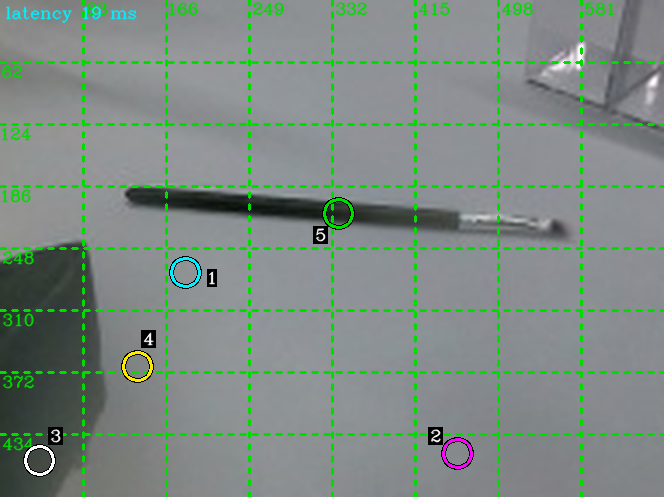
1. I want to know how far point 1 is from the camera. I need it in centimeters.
23.9 cm
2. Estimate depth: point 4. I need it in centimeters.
21.1 cm
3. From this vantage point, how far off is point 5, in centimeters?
25.7 cm
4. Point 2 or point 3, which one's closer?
point 3
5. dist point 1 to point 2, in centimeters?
10.2 cm
